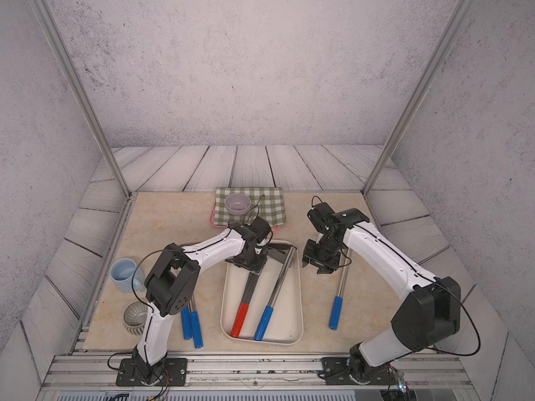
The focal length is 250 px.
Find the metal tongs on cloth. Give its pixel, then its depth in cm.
(262, 197), 118.7 cm
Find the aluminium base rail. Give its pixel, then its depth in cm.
(423, 372), 75.9 cm
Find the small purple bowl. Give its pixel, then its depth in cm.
(234, 203), 114.0 cm
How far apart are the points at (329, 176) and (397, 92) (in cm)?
42.3
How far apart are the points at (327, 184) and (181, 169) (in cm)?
71.4
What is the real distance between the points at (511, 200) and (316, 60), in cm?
65.8
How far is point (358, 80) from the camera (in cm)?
88.0
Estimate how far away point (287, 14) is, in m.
0.740
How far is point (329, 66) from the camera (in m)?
0.850
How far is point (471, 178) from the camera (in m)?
0.718
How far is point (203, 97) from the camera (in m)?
0.927
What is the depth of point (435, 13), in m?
0.738
